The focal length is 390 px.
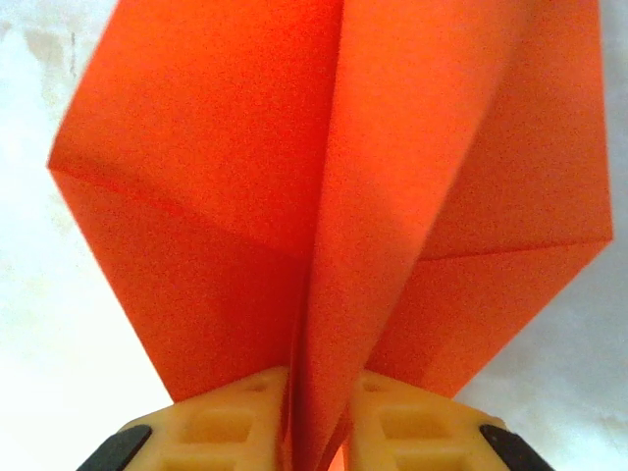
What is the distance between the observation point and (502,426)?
0.064 metres

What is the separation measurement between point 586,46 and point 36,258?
0.137 metres

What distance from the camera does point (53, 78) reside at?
9.1cm

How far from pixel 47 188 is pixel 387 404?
0.320 ft

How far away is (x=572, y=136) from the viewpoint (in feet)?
0.244

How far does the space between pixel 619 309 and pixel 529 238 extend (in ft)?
0.079

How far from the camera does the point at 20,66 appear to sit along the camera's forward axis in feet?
0.301

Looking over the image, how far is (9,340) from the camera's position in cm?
11.5

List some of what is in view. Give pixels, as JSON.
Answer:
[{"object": "paper plane", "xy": [324, 177]}]

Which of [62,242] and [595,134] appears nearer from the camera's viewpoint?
[595,134]

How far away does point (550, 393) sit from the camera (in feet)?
0.288

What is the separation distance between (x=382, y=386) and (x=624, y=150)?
0.065 meters

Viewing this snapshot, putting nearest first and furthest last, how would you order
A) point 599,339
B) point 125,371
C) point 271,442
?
point 271,442 → point 599,339 → point 125,371

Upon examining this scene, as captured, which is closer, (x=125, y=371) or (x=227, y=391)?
(x=227, y=391)

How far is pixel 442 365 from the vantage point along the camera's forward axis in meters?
0.088

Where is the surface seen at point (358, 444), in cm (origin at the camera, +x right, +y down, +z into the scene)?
(0.7, 3.2, 6.0)

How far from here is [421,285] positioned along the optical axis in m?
0.083

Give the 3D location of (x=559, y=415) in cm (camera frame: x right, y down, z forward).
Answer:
(5.7, 4.1, 8.9)
